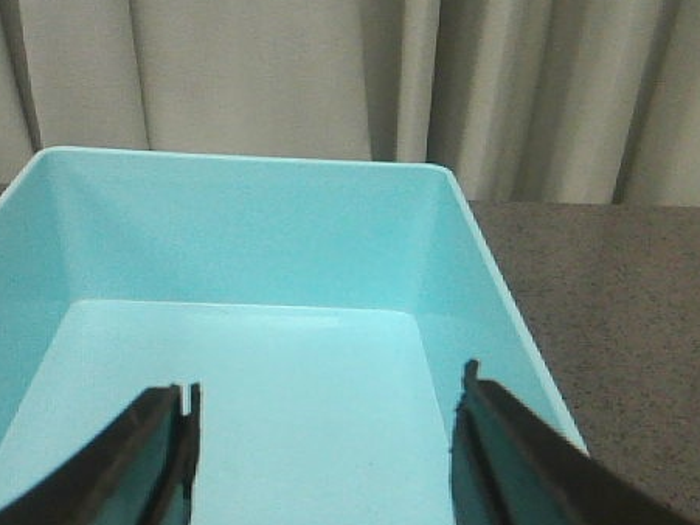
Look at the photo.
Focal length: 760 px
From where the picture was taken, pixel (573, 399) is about 0.436 m away.
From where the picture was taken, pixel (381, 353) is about 0.454 m away.
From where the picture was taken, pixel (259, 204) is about 0.452 m away.
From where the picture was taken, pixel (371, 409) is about 0.411 m away.
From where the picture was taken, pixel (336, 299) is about 0.488 m away.
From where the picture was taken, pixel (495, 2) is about 0.611 m away.
